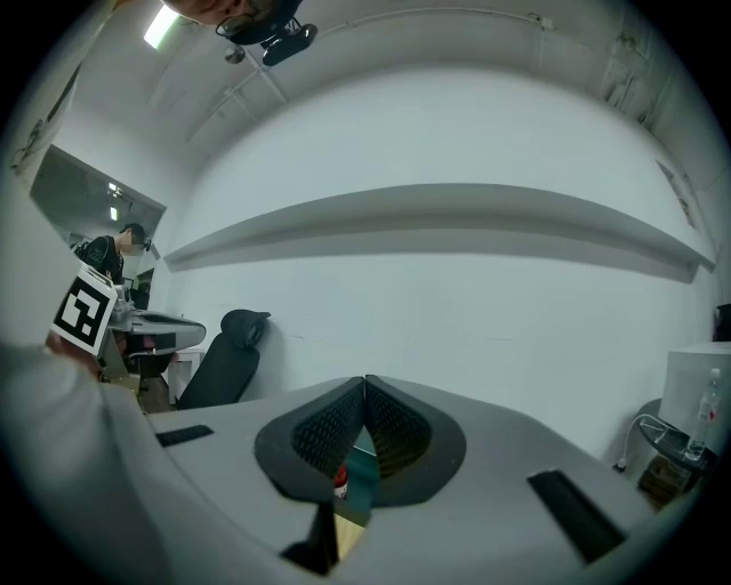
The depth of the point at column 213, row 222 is 34 in.
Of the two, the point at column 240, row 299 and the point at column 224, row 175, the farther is the point at column 224, row 175.
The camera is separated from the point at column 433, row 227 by 23 in.
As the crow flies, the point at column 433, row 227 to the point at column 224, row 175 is 67 in.
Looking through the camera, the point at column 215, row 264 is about 40 in away.
